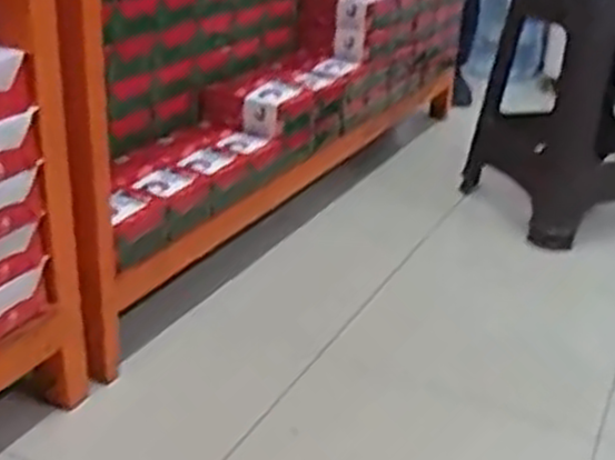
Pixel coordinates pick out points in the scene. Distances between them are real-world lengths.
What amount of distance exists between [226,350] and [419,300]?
0.357 meters

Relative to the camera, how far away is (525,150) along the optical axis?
1.773 m

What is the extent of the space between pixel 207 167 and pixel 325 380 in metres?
0.387

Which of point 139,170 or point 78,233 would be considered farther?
point 139,170

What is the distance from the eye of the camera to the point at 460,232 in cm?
169.0

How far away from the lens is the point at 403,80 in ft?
6.618

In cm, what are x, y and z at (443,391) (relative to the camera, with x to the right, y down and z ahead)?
(19.6, 23.3, 121.0)

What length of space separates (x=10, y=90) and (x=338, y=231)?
0.889m

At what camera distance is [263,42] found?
1.668m

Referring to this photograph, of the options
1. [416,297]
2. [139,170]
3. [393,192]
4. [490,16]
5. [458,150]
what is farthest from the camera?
[490,16]

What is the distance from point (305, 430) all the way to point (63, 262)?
373mm

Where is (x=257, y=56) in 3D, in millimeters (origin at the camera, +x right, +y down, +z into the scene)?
(-101, -351, 1673)

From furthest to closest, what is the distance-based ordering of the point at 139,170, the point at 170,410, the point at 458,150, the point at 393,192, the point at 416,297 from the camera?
the point at 458,150, the point at 393,192, the point at 416,297, the point at 139,170, the point at 170,410

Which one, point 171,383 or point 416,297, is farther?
point 416,297

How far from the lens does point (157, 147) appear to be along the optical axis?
54.78 inches

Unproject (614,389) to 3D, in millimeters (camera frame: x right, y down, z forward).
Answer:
(450, 234, 1228)

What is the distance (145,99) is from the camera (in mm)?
1357

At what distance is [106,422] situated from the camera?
1.108 meters

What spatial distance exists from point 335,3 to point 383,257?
0.630 metres

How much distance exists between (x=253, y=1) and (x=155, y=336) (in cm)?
72.5

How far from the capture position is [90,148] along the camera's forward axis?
101.5 cm

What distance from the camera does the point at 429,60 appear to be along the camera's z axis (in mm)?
2192
